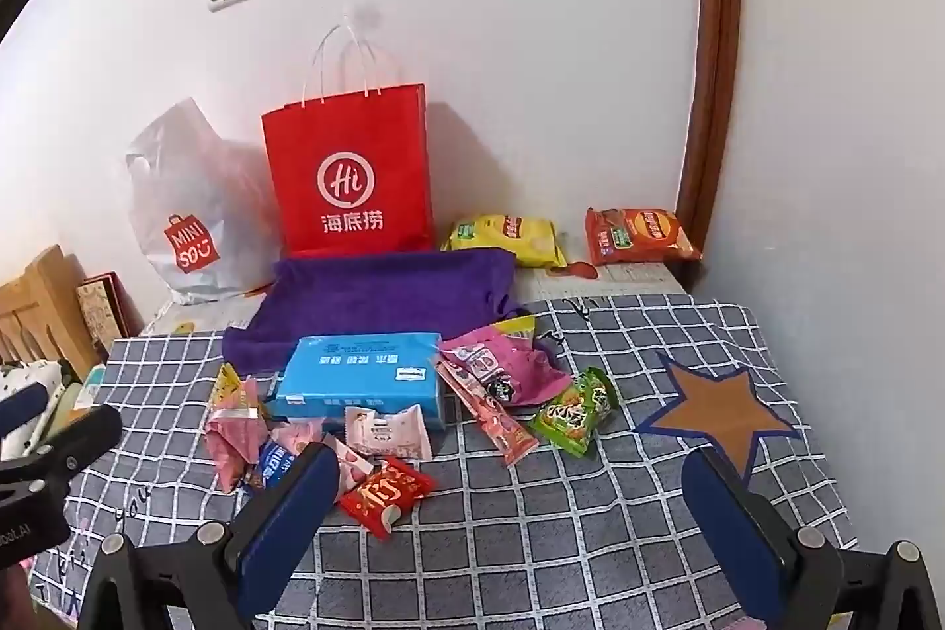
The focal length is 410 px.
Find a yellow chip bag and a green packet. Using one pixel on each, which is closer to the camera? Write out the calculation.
Yellow chip bag: at (530, 237), depth ≈ 62.3 cm
Green packet: at (567, 419), depth ≈ 35.3 cm
Depths: 35.3 < 62.3
Closer to the camera: green packet
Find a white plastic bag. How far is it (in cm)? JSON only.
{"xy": [203, 214], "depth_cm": 44.3}
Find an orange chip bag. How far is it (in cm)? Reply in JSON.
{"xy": [618, 234], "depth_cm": 64.6}
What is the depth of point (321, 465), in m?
0.093
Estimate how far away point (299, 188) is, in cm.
50.1
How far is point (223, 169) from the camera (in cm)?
44.5
